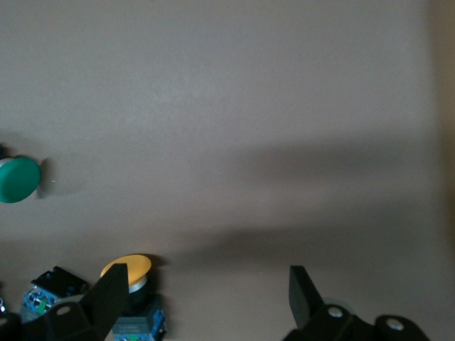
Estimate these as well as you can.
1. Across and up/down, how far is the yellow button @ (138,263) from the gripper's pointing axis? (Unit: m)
left 0.06 m, then down 0.02 m
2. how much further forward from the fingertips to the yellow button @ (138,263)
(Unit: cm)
6 cm
